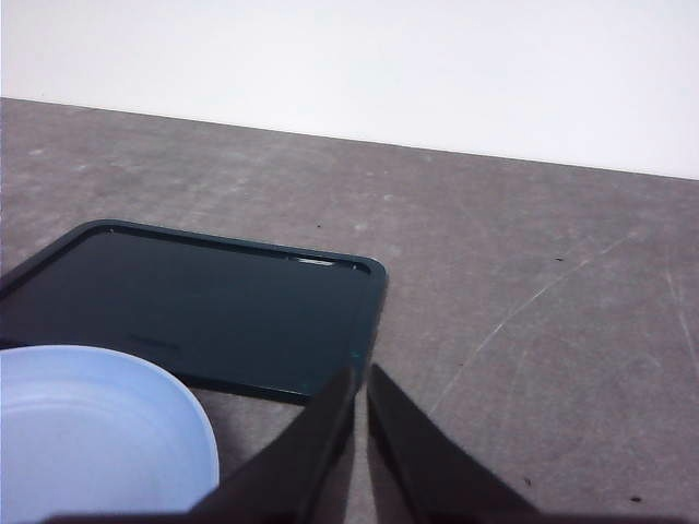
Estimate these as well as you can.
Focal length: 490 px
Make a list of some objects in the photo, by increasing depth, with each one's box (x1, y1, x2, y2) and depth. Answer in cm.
- light blue plate: [0, 346, 218, 524]; 26.0 cm
- black tray: [0, 219, 387, 403]; 34.0 cm

